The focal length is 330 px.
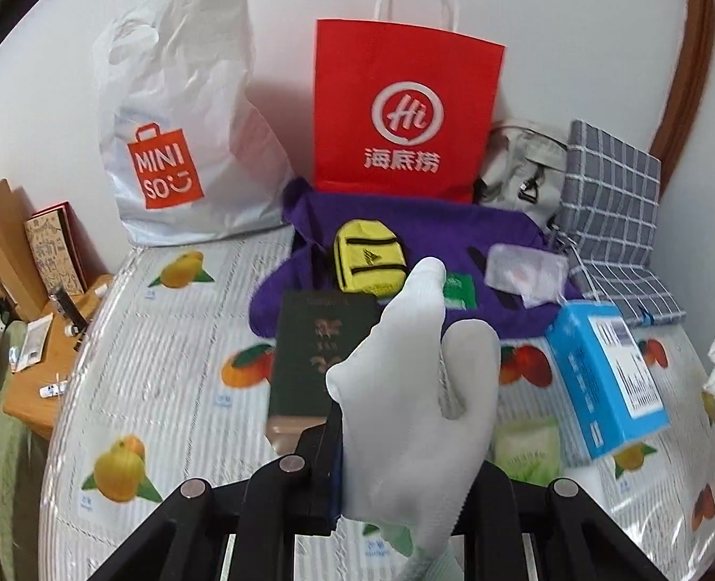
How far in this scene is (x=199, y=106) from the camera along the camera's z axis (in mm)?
256

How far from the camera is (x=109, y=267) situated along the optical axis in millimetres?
608

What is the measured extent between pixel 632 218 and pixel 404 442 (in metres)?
0.579

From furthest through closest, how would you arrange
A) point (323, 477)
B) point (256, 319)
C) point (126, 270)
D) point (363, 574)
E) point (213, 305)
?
point (126, 270) → point (213, 305) → point (256, 319) → point (363, 574) → point (323, 477)

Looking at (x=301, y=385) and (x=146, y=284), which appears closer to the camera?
(x=301, y=385)

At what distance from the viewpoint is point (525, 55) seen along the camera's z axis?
37.9 cm

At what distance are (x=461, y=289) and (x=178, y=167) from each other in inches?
13.37

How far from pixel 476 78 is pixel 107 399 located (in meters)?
0.538

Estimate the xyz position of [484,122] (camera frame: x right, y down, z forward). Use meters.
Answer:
(0.160, -0.223, 0.362)

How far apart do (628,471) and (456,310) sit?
0.257m

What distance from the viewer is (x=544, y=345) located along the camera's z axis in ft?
1.035

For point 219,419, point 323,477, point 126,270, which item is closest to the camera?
point 323,477

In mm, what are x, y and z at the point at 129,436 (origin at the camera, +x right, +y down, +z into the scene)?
(-207, 123, 217)

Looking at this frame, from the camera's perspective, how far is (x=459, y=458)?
68 millimetres

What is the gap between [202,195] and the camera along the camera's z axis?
0.327 metres

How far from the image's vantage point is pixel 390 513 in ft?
0.227

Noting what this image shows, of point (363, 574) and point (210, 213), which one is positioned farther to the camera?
point (210, 213)

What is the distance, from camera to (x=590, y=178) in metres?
0.347

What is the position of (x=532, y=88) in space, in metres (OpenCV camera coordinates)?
(0.288, -0.355, 0.419)

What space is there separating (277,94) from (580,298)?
1.655 ft

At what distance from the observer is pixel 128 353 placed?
0.277 meters

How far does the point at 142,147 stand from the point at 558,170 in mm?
541

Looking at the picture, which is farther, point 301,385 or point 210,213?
point 210,213
